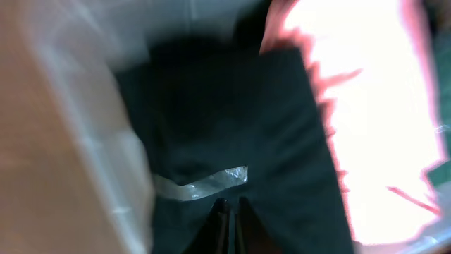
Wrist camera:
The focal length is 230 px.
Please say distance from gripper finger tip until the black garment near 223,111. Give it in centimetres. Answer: 8.7 cm.
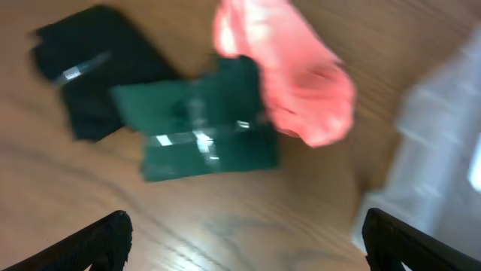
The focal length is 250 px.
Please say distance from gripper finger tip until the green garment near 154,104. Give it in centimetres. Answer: 21.2 cm.
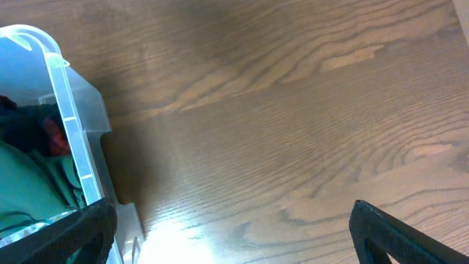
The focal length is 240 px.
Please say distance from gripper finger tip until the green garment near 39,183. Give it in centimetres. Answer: 17.7 cm.
